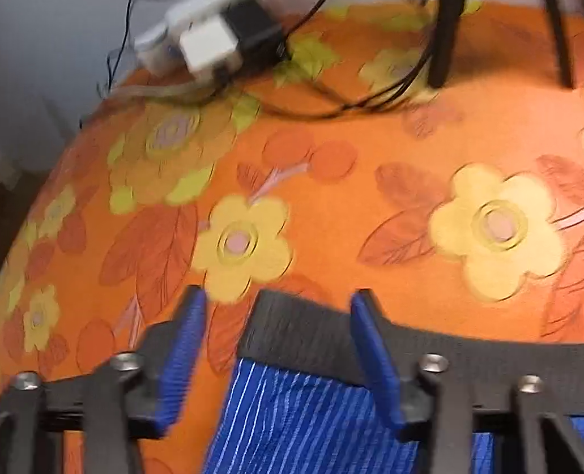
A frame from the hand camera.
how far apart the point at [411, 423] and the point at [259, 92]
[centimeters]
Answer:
26.4
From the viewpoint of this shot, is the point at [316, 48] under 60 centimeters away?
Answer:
Yes.
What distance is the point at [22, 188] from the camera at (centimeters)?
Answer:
115.3
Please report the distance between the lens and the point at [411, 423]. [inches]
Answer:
2.6
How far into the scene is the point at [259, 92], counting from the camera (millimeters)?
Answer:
269
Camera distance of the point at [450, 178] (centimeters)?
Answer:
17.7
